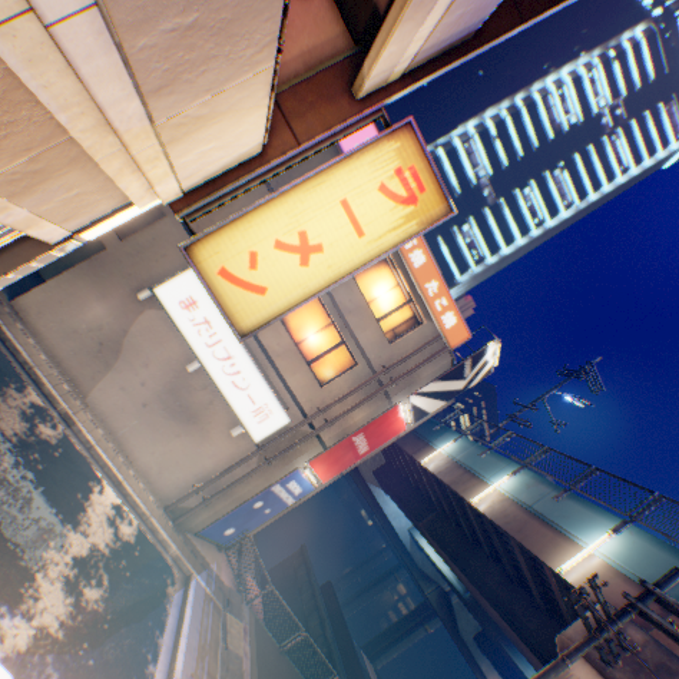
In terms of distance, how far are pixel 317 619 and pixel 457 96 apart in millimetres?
47192

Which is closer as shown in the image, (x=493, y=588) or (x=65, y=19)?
(x=65, y=19)

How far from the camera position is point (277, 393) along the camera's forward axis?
54.1 ft

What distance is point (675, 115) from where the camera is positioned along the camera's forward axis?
52235 mm

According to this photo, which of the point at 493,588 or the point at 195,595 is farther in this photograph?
the point at 493,588

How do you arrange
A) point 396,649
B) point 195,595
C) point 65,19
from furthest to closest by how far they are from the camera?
point 396,649
point 195,595
point 65,19

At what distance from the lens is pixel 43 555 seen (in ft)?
29.2

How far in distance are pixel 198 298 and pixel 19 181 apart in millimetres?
11715

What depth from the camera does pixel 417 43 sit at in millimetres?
5359

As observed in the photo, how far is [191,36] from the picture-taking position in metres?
2.93

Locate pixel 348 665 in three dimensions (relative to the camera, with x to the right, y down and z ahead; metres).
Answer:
(0.51, 18.00, 23.51)

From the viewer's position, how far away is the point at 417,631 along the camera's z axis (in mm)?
50365

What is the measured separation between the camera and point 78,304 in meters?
14.8

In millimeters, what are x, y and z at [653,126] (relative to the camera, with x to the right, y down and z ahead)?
(34171, -22701, 51697)

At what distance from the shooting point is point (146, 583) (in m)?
11.7

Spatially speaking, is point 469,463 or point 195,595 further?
point 469,463

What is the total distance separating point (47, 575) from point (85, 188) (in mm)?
7988

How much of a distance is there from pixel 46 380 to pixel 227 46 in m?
13.0

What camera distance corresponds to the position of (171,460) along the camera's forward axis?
15.5m

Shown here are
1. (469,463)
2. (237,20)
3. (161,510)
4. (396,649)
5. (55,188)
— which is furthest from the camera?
(396,649)

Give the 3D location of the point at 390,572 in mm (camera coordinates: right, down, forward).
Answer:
(8298, 38200, 71067)

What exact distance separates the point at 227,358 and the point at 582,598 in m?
12.0

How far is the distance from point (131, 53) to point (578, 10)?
6110 centimetres
